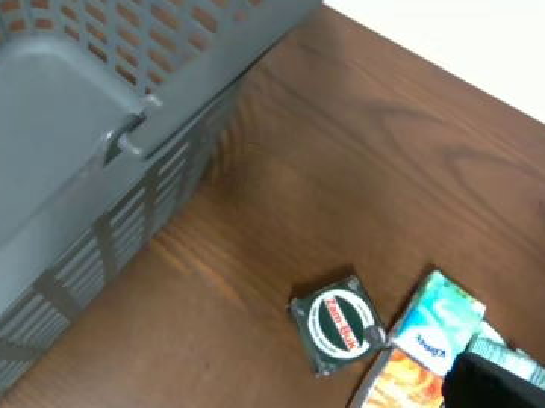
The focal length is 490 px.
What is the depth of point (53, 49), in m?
0.47
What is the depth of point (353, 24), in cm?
55.0
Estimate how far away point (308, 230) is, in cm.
45.3
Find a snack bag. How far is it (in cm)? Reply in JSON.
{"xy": [397, 402], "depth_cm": 37.5}
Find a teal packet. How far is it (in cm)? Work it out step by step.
Location: (433, 331)
Edges: (411, 304), (466, 343)
Apparent size = √((466 − 411)² + (343 − 304)²) = 67 px
Actual size ≈ 5.2 cm
Depth = focal length × actual size / apparent size = 490 × 5.2 / 67 = 38.0 cm
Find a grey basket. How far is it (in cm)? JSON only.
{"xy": [37, 58], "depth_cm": 46.8}
